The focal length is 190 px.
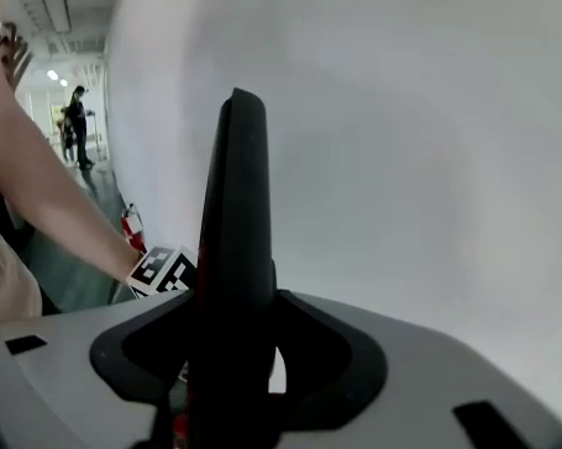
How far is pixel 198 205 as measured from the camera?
0.423m

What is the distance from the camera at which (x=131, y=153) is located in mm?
878

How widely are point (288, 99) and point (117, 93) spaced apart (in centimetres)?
167.5

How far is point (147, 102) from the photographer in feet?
1.593

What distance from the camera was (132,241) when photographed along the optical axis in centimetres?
123.3

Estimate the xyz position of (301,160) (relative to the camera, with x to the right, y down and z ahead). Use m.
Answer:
(0.026, -0.074, 0.213)

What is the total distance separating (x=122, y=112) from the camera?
85.7cm

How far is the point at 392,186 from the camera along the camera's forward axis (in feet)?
0.537

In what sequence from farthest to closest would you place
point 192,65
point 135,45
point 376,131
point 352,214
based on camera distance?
point 135,45 > point 192,65 > point 352,214 > point 376,131

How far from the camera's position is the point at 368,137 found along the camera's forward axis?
6.31 inches

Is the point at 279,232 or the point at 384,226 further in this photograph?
the point at 279,232

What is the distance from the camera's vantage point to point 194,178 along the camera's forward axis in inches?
15.47

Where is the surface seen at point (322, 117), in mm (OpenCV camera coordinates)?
(47, -110, 178)

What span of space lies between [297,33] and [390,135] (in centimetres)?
15.2

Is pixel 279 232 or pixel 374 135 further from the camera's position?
pixel 279 232

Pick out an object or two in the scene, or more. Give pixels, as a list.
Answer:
- slim black nozzle (235, 211)

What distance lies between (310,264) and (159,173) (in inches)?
24.33

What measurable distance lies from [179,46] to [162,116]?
0.221 meters
